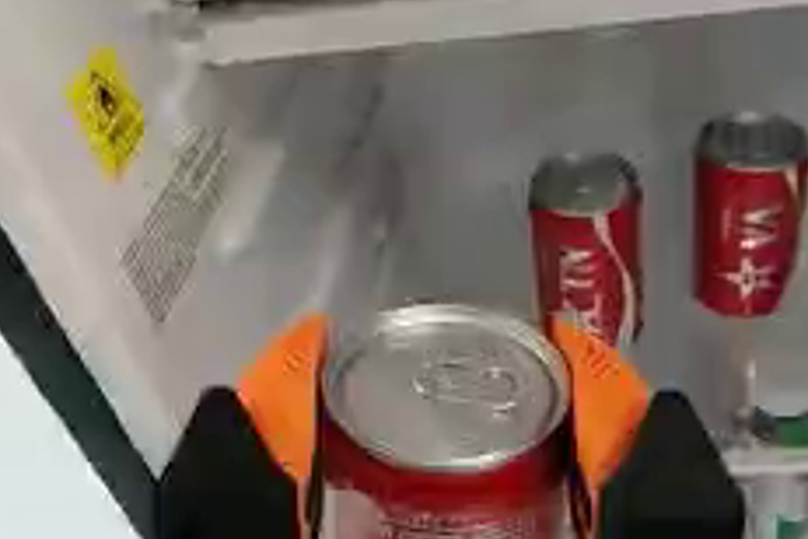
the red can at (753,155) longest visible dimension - 0.108 meters
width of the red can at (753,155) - 0.053 meters
